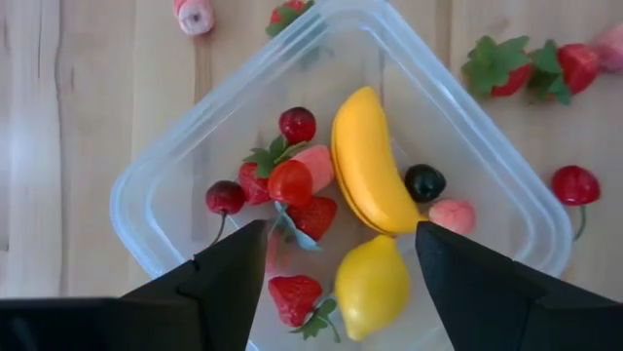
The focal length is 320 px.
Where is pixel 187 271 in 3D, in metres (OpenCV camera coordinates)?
(-0.027, 0.020, 0.068)

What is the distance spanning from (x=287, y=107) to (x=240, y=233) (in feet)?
0.48

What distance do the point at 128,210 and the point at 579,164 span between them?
318 mm

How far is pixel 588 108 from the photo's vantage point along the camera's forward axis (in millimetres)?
210

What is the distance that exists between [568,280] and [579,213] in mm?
47

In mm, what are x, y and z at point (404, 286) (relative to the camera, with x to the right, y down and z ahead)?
(52, 61, 180)

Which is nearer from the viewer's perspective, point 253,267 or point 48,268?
point 253,267

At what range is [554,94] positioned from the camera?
19.3cm

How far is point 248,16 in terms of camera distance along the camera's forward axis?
0.756 feet

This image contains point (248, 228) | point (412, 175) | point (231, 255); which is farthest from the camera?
point (412, 175)

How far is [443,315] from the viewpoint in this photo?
89 millimetres

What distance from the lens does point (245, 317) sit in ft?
0.28

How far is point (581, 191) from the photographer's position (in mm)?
197

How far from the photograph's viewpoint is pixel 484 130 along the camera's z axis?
21.3 centimetres

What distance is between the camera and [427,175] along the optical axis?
19.7cm

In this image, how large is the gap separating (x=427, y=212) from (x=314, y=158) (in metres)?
0.09

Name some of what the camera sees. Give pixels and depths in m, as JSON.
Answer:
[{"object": "banana", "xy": [365, 163], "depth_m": 0.182}, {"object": "yellow round fruit", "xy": [372, 286], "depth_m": 0.174}, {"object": "small round red fruit", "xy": [289, 182], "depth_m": 0.177}]

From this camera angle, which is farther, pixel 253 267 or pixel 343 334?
pixel 343 334
